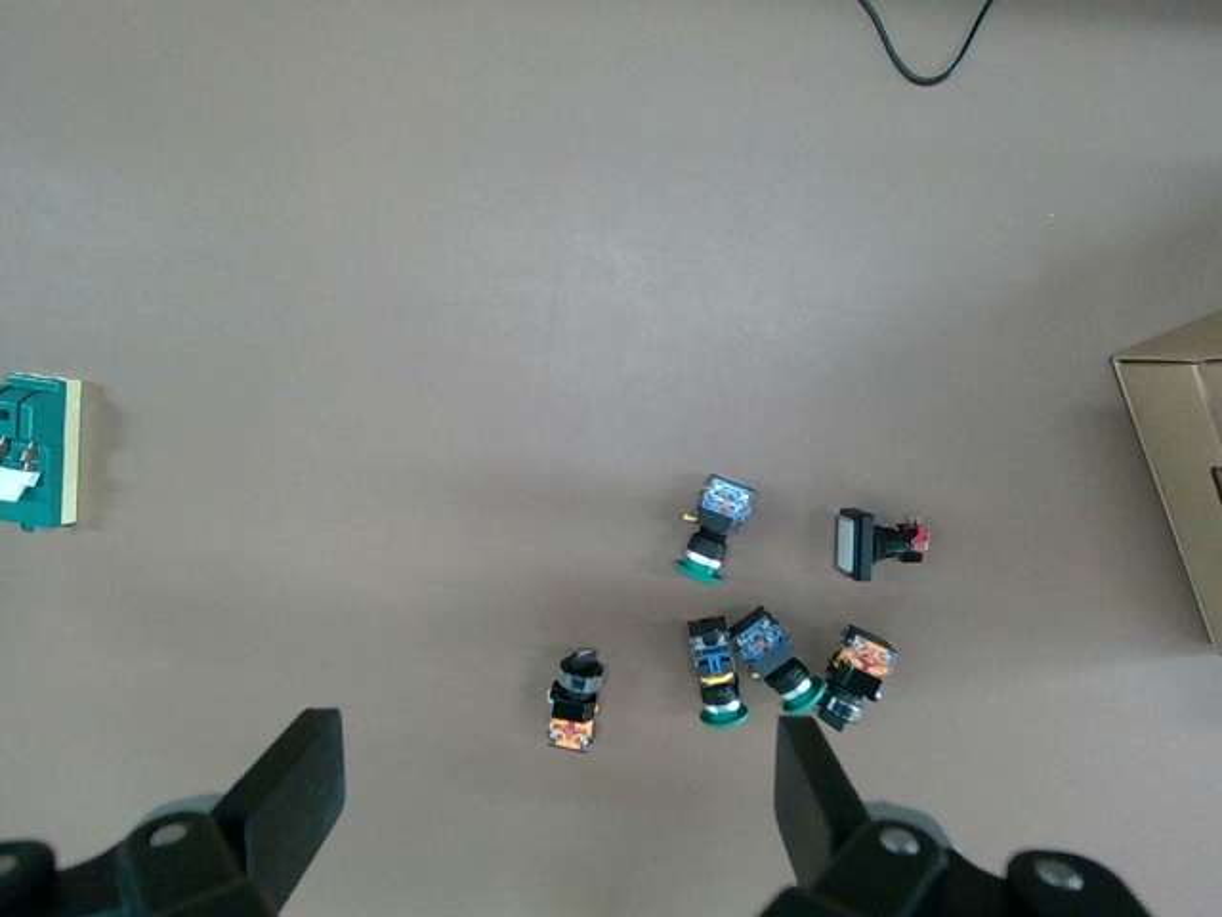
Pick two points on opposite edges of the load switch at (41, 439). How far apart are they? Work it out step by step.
Real size: about 11.9 cm
Edges: (41, 377), (41, 528)
Size in pixels = 528 - 377 = 151 px
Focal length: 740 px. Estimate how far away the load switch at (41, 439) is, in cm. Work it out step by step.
Distance from the camera = focal length * real size / size in pixels = 740 * 11.9 / 151 = 58.3 cm
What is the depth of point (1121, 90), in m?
0.522
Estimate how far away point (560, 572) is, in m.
0.589
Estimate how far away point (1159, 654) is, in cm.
56.7
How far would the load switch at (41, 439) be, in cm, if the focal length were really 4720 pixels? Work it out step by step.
Distance from the camera = focal length * real size / size in pixels = 4720 * 11.9 / 151 = 372.0 cm
